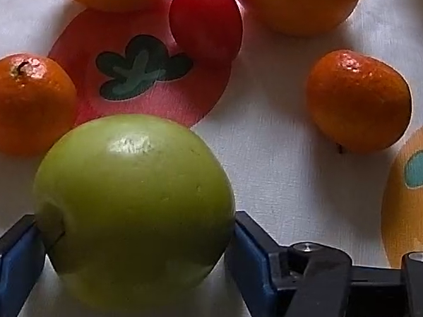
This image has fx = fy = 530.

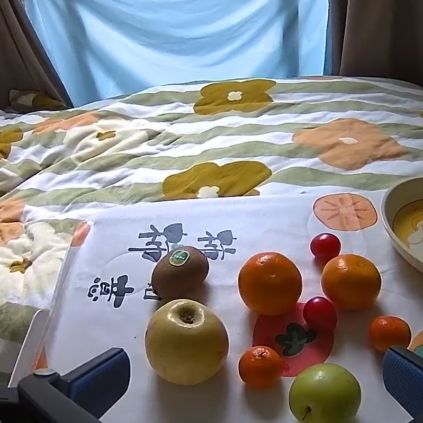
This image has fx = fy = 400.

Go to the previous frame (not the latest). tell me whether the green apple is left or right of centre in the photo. left
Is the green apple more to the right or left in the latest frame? right
